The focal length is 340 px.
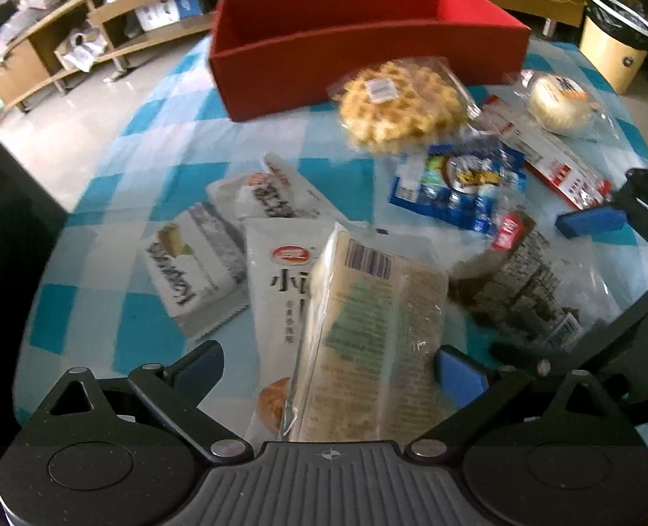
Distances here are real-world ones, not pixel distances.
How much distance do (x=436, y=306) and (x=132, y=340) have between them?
18.6 centimetres

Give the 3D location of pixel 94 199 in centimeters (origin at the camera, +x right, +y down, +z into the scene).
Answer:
(-21.1, -5.9, 25.8)

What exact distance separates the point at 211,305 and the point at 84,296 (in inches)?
4.73

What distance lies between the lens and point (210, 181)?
0.242 metres

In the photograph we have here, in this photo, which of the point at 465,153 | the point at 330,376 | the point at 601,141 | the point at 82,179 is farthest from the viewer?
the point at 82,179

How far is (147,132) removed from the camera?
28.9 cm

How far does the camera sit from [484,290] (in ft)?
0.582

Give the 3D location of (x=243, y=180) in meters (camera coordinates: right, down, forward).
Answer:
(-0.053, -0.054, 0.215)

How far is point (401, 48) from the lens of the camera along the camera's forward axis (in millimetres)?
230

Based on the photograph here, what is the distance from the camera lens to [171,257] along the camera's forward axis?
0.198 m

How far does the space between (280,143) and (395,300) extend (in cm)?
16.6

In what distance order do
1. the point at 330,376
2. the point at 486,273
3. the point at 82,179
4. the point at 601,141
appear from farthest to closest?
1. the point at 82,179
2. the point at 601,141
3. the point at 486,273
4. the point at 330,376

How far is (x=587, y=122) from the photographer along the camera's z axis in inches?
8.49

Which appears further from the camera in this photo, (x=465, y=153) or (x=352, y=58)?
(x=352, y=58)

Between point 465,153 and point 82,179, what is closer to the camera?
point 465,153

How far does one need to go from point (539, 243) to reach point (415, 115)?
0.359ft

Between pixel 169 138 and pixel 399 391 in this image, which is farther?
pixel 169 138

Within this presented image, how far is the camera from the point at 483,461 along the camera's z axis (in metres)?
0.051

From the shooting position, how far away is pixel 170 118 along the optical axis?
0.961 ft

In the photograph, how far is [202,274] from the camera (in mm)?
192

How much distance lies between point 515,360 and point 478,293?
0.045 meters

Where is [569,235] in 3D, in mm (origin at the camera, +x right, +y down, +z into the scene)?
(167, -20, 188)

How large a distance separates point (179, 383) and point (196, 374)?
0.012m
